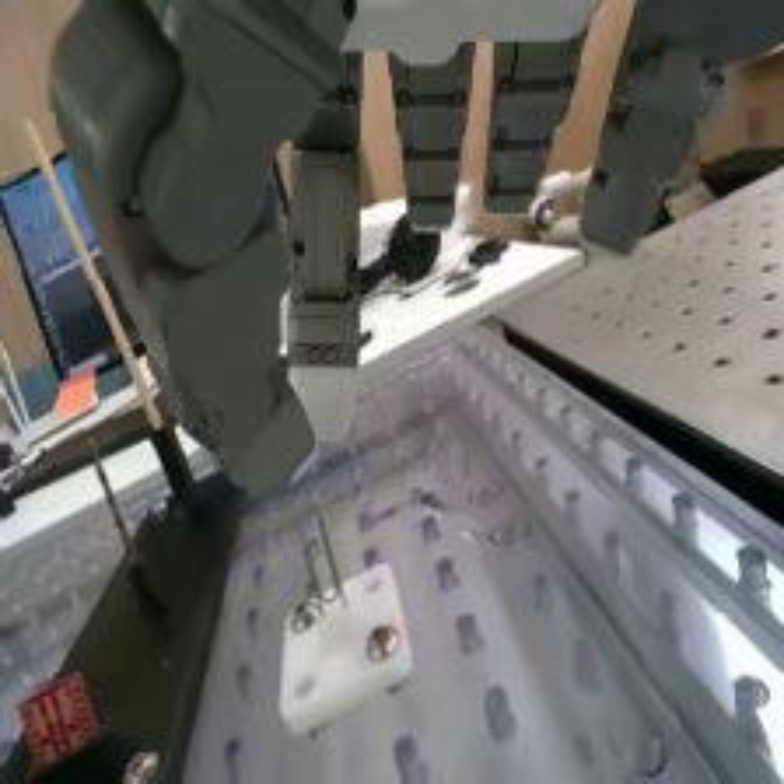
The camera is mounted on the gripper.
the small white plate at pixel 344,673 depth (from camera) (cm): 14
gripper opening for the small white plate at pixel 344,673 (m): 0.04
